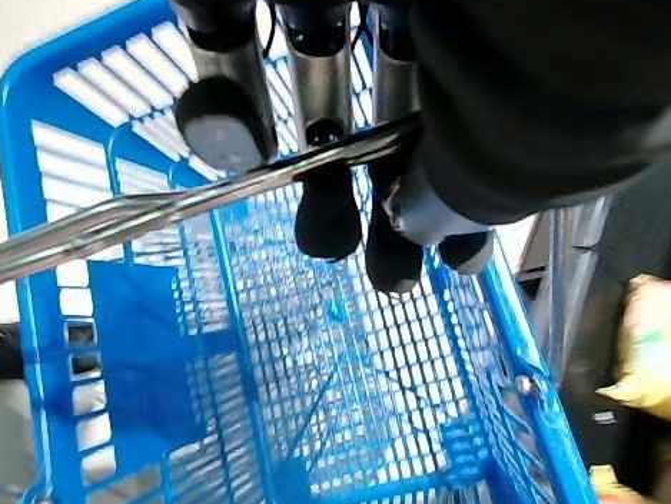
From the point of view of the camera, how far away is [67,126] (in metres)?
0.286

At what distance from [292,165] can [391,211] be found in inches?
1.11

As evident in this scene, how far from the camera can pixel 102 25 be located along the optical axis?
0.798 feet

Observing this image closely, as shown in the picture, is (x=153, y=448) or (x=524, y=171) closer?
(x=524, y=171)

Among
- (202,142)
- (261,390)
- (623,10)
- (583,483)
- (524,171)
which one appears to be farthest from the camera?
(261,390)

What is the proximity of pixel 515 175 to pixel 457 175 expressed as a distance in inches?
0.41

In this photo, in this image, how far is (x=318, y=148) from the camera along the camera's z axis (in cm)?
11.5

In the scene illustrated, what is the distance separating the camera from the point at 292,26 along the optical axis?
0.346ft

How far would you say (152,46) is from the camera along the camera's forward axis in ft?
0.903

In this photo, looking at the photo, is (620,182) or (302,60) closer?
(620,182)

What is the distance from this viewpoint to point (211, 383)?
0.381 metres

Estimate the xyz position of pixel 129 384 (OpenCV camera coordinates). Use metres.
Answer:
(-0.135, 0.087, 0.291)

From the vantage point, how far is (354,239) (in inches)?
4.95

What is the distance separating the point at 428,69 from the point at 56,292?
26.1 cm

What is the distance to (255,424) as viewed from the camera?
421mm

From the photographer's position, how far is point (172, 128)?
322 mm

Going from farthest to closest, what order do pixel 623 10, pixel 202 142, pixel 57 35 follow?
1. pixel 57 35
2. pixel 202 142
3. pixel 623 10

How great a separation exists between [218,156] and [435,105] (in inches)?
2.33

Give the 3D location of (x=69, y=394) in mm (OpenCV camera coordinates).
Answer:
(-149, 80, 248)

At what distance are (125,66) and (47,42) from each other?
1.98 inches

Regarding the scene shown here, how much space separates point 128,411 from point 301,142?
0.235 m

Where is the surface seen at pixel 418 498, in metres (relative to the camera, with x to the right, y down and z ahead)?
(0.073, 0.217, 0.393)

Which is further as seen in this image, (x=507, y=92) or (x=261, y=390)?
(x=261, y=390)
